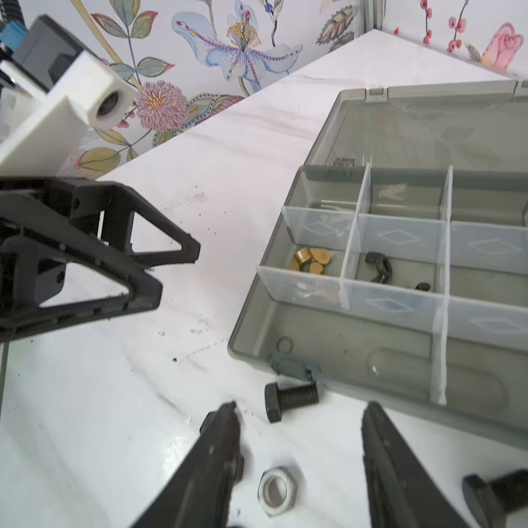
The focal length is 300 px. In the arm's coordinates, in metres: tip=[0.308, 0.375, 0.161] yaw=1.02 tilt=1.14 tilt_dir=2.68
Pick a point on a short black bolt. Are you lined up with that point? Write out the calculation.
Short black bolt: at (291, 399)
Spot straight below the gripper: (336, 459)
Offset right in the picture ≈ -0.030 m
Offset up in the picture ≈ 0.036 m
Picture right, in the arm's axes = (cos(yaw), sin(yaw)) = (cos(1.02), sin(1.02)) = (0.523, 0.852)
Picture up, in the arm's axes = (-sin(yaw), cos(yaw)) = (-0.852, 0.523)
Move = offset right × picture right + offset up × picture up = -0.030 × (0.523, 0.852) + 0.036 × (-0.852, 0.523) = (-0.046, -0.007) m
Goal = tip + move = (0.308, 0.375) + (-0.046, -0.007) = (0.262, 0.368) m
Distance to move = √((-0.046)² + (-0.007)²) = 0.047 m
Lined up (within 0.02 m)? 0.047 ≥ 0.02, so no
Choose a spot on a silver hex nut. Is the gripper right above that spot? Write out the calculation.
Silver hex nut: at (277, 491)
Spot straight below the gripper: (336, 459)
Offset right in the picture ≈ -0.043 m
Offset up in the picture ≈ -0.017 m
Picture right, in the arm's axes = (cos(yaw), sin(yaw)) = (cos(1.02), sin(1.02)) = (0.523, 0.852)
Picture up, in the arm's axes = (-sin(yaw), cos(yaw)) = (-0.852, 0.523)
Move = offset right × picture right + offset up × picture up = -0.043 × (0.523, 0.852) + (-0.017) × (-0.852, 0.523) = (-0.008, -0.046) m
Goal = tip + move = (0.308, 0.375) + (-0.008, -0.046) = (0.300, 0.329) m
Distance to move = √((-0.008)² + (-0.046)²) = 0.047 m
Lined up (within 0.02 m)? 0.047 ≥ 0.02, so no
